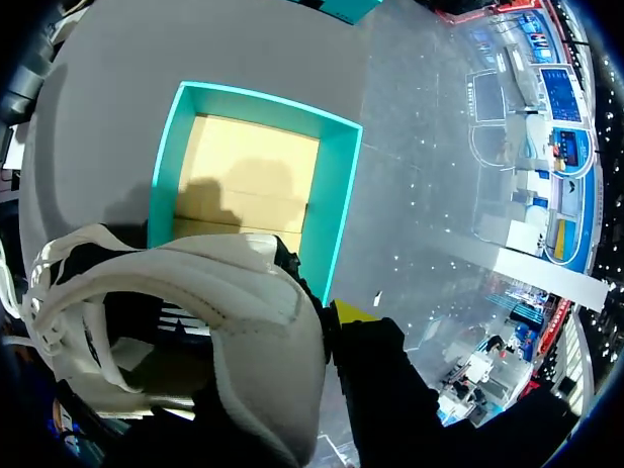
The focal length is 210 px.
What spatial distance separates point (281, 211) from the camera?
445 mm

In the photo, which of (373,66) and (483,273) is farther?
(483,273)

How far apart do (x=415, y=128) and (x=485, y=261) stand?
1000 mm

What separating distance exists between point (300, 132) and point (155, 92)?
338mm

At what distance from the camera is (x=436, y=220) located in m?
0.666

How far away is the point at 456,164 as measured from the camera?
657 mm

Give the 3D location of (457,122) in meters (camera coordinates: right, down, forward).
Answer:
(0.577, -0.433, 0.620)

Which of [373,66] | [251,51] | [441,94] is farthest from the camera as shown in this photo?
[441,94]

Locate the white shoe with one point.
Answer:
(190, 294)

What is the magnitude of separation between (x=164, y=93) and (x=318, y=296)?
517mm

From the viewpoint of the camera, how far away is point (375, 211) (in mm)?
548

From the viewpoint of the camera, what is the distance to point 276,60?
35.7cm

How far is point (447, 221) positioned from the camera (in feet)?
2.291

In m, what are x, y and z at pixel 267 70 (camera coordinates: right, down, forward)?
(-0.098, -0.352, 0.358)

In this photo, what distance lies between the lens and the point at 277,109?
0.971 feet

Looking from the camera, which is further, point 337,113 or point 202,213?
point 337,113

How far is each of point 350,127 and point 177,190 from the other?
0.338 meters

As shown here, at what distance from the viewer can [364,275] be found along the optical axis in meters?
0.587
